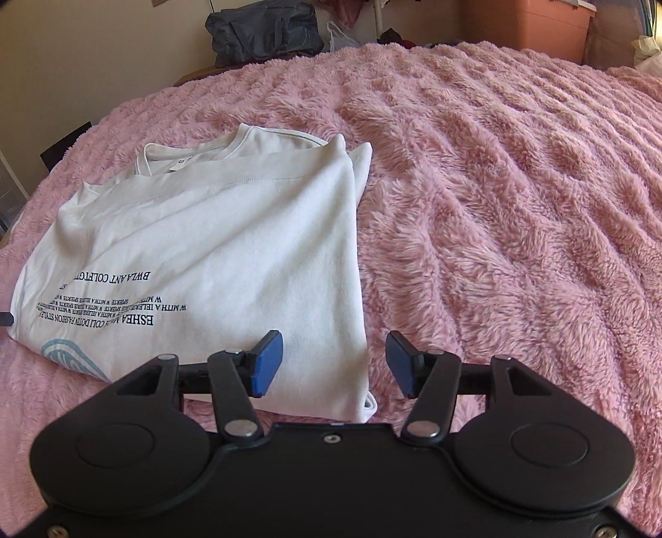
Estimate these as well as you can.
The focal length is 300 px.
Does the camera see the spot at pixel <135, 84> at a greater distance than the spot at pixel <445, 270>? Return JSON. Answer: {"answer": true}
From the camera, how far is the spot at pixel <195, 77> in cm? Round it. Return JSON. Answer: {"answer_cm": 123}
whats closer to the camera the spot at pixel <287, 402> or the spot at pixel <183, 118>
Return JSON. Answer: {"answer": "spot at pixel <287, 402>"}
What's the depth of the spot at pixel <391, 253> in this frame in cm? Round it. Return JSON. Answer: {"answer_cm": 22}
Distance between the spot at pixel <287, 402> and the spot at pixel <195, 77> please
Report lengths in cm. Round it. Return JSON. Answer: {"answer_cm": 163}
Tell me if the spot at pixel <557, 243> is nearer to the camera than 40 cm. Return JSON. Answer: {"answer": true}
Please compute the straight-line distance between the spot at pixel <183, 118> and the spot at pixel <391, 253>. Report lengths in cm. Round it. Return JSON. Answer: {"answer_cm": 49}
